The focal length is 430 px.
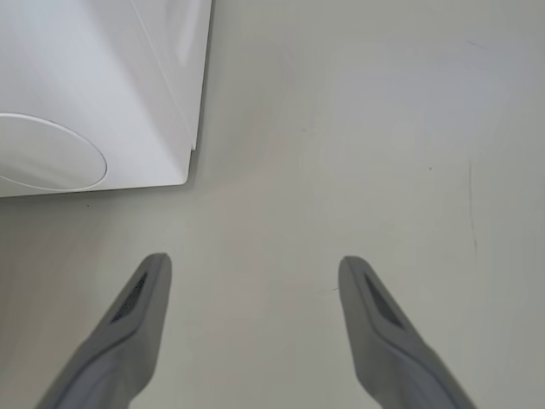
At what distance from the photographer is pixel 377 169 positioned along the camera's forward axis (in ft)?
1.22

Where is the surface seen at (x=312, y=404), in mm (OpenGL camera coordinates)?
(27, -135, -290)

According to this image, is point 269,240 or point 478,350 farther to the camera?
point 269,240

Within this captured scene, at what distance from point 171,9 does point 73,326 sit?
0.28m

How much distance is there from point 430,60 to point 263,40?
0.578ft

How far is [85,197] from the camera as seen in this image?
40.1cm

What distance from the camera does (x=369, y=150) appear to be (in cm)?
38.2

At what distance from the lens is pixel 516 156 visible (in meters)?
0.36

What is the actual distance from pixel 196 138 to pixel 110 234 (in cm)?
12.1

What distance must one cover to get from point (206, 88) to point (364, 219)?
221mm

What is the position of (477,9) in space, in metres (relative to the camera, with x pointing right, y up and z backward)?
(0.212, 0.202, -0.445)

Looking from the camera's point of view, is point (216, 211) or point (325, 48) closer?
point (216, 211)

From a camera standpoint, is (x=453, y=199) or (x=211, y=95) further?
(x=211, y=95)

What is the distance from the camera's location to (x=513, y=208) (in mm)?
338

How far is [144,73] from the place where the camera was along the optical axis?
0.945 feet

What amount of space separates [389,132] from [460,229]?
0.348 feet

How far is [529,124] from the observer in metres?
0.37

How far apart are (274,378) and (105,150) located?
0.21 metres

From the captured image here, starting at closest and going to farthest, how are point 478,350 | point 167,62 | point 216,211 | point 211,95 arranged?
point 478,350 < point 167,62 < point 216,211 < point 211,95

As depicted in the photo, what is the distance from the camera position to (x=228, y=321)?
0.33 meters

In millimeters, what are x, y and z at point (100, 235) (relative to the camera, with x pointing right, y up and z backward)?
(-157, -29, -378)

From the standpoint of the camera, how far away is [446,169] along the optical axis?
36.2 cm

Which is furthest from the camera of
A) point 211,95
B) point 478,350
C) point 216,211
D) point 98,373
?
point 211,95
